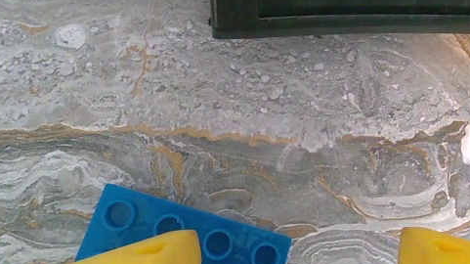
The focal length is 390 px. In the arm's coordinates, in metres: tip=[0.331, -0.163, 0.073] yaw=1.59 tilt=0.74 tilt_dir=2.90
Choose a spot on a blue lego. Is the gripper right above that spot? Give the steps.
Blue lego: at (244, 256)
Spot straight below the gripper: (272, 239)
Offset right in the picture ≈ -0.009 m
Offset up in the picture ≈ -0.006 m
Picture right, in the arm's axes = (cos(yaw), sin(yaw)) = (cos(1.59), sin(1.59)) = (-0.019, 1.000)
Picture up, in the arm's axes = (-sin(yaw), cos(yaw)) = (-1.000, -0.019)
Move = offset right * picture right + offset up * picture up = -0.009 * (-0.019, 1.000) + (-0.006) * (-1.000, -0.019) = (0.006, -0.009) m
Goal = tip + move = (0.331, -0.163) + (0.006, -0.009) = (0.337, -0.172) m
Distance to move = sqrt(0.006^2 + (-0.009)^2) = 0.011 m
Lined up (within 0.02 m)? 0.011 < 0.02, so yes
